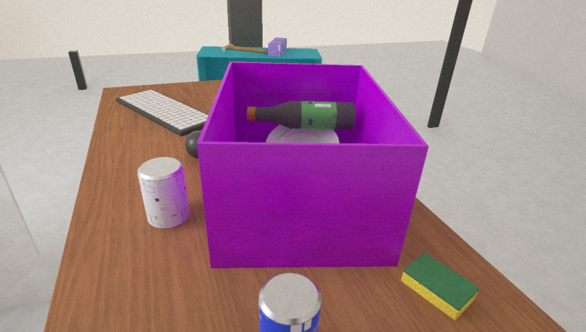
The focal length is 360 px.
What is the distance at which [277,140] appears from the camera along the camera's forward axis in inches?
31.31

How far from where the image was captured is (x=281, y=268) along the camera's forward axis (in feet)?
1.855

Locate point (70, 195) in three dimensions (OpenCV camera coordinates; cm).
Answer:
(-118.1, 15.6, 188.8)

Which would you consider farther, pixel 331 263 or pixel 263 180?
pixel 331 263

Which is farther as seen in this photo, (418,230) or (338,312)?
(418,230)

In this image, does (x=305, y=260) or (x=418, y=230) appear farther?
(x=418, y=230)

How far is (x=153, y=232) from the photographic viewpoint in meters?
0.625

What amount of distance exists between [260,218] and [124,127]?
660 millimetres

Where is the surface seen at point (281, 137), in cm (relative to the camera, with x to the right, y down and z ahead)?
(-2.6, -6.3, 80.3)

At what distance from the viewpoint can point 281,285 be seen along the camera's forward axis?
38.3 centimetres

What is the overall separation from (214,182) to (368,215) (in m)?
0.226

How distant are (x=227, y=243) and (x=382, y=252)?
0.795 ft

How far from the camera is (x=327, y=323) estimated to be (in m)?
0.483

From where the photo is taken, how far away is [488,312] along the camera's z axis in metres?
0.508

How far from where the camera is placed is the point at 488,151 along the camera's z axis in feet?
8.245

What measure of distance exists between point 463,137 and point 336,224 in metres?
2.512

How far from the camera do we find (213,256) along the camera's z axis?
0.546 metres
